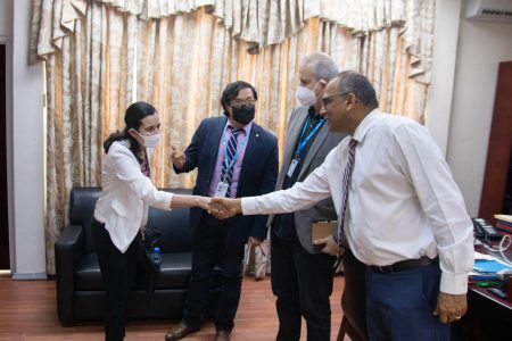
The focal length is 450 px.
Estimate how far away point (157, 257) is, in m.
2.64
